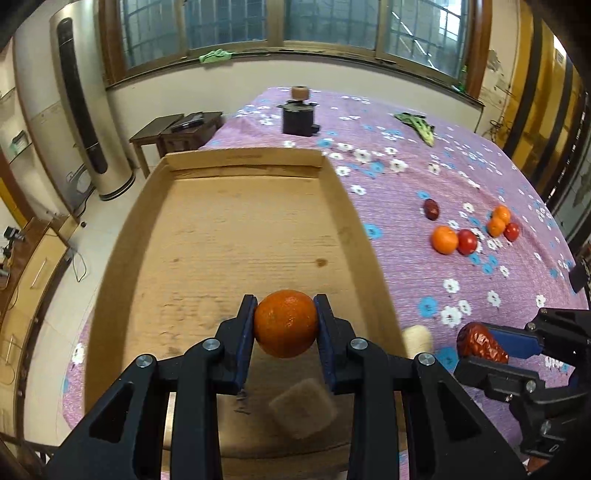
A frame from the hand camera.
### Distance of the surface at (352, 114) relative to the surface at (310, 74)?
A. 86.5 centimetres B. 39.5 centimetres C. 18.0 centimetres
A. 86.5 centimetres

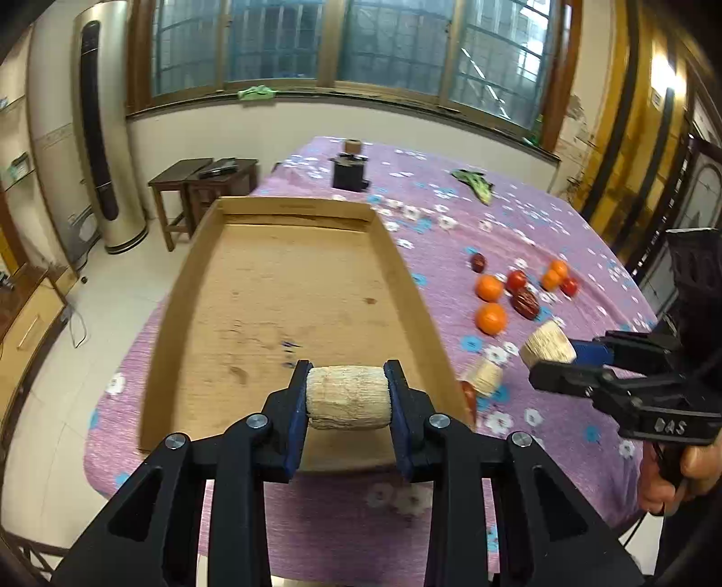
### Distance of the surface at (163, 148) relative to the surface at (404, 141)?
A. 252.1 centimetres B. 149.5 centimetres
B. 149.5 centimetres

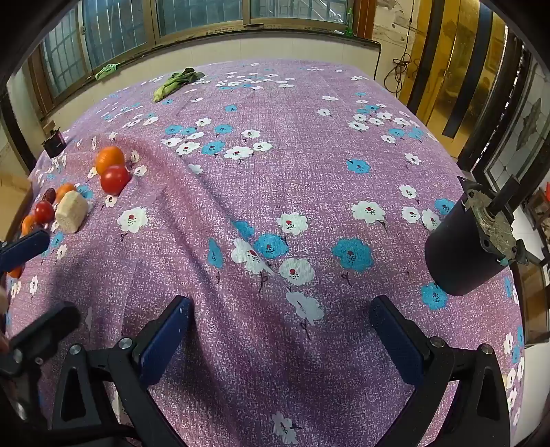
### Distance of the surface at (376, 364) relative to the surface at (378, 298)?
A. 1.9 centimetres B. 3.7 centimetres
B. 3.7 centimetres

